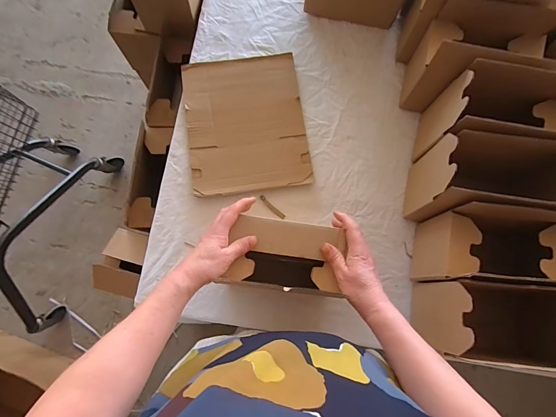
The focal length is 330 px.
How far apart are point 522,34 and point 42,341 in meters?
1.734

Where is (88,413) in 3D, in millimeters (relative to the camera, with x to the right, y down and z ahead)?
(-179, 195, 309)

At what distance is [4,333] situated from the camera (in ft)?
4.139

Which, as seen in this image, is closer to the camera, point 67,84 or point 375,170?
point 375,170

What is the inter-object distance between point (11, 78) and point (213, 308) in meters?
1.629

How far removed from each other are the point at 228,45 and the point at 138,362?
0.636m

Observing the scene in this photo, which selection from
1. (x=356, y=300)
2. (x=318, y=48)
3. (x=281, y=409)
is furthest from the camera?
(x=318, y=48)

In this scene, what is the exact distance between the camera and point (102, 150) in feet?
4.903

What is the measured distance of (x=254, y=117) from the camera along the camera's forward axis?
67.3 cm

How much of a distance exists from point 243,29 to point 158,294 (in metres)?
0.602

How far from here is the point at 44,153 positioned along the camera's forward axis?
142.8 centimetres

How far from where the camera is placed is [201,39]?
2.338 ft

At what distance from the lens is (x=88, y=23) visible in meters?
1.531

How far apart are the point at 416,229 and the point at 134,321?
511mm

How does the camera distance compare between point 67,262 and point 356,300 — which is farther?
point 67,262

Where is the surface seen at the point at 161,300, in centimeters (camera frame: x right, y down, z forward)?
(-14.2, 11.3, 39.9)

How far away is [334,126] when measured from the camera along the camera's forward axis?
0.680 meters

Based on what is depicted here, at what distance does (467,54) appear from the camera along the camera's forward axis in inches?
20.45

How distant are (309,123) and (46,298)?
4.431 feet

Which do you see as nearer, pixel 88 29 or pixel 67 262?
pixel 67 262

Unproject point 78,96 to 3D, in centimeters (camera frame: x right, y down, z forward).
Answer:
(-91.1, -51.4, 148.9)

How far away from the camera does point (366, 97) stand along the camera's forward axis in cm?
69.3

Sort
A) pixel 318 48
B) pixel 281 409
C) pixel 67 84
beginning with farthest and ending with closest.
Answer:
pixel 67 84 → pixel 318 48 → pixel 281 409
